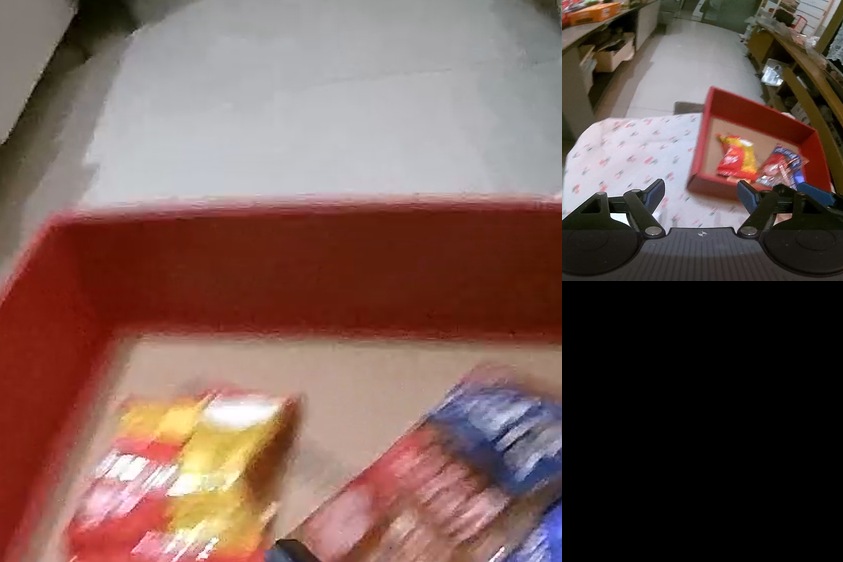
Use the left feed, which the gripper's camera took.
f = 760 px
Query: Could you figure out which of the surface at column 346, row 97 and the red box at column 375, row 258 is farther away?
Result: Probably the surface at column 346, row 97.
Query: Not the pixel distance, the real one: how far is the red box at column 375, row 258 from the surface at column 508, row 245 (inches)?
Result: Around 2.2 inches, point to point.
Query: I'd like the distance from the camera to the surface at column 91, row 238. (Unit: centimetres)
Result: About 33.5 centimetres from the camera.
